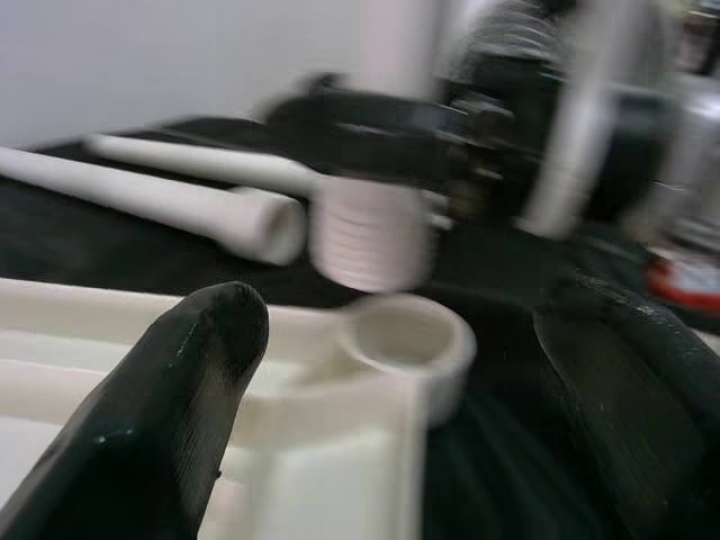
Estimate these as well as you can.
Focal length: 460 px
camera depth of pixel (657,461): 2.6 in.
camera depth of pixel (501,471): 7.0 in.
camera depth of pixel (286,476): 6.3 in.
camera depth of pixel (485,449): 7.4 in.
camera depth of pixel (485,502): 6.6 in.
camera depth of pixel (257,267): 11.9 in.
